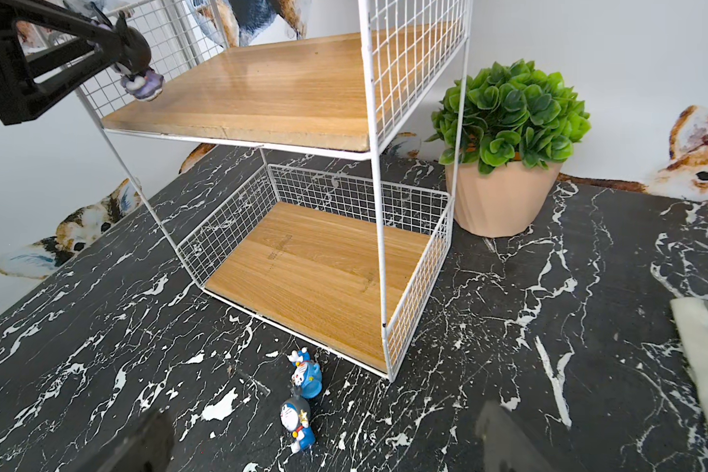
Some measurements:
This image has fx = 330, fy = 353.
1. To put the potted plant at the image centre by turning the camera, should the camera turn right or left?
right
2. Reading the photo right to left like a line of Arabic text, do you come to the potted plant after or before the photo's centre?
before
